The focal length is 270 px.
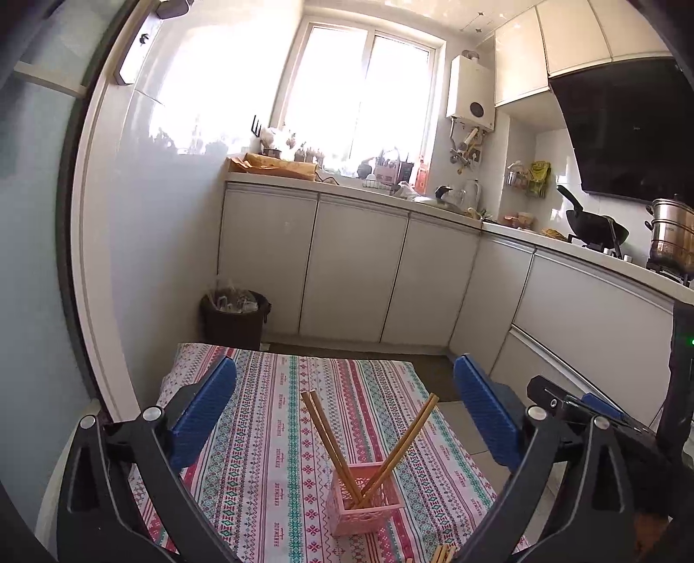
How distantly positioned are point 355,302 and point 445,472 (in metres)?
0.92

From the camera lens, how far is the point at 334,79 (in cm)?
149.9

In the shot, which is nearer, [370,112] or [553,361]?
[553,361]

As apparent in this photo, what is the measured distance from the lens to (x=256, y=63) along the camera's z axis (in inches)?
34.08

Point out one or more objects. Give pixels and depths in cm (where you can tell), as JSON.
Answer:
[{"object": "black waste bin", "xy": [234, 316], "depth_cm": 89.4}, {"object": "pink mesh holder", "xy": [358, 522]}, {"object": "patterned tablecloth", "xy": [269, 433], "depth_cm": 41.7}]

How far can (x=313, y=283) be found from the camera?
1194 mm

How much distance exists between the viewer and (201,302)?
0.93 meters

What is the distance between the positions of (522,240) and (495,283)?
249mm

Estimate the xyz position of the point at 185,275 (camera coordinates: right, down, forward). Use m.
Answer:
(-0.531, -0.026, 0.767)

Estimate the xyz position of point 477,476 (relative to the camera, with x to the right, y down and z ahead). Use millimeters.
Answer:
(247, 367, 364)

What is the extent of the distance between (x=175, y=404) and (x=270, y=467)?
0.38 metres

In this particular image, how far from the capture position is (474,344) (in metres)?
1.18

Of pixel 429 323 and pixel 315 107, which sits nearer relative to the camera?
pixel 429 323

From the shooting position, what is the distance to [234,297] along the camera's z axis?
1.06 m

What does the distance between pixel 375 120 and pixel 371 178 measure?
0.50 m

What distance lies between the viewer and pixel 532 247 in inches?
34.41

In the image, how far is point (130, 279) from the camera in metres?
0.44

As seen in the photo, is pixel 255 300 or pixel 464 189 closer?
pixel 255 300
